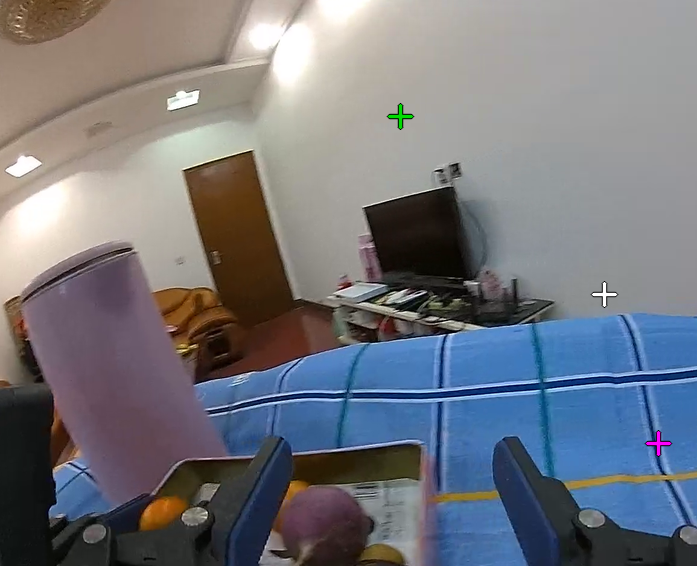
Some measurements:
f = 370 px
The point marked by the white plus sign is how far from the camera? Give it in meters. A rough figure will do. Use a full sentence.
Looking through the camera, the point marked by the white plus sign is about 1.2 m away.
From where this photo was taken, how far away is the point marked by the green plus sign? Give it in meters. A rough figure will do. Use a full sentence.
The range from the camera to the point marked by the green plus sign is 1.9 m.
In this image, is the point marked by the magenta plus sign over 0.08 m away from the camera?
yes
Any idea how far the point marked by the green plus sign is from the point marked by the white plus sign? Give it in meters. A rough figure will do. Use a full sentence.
The point marked by the white plus sign lies at a distance from the point marked by the green plus sign of about 1.4 m.
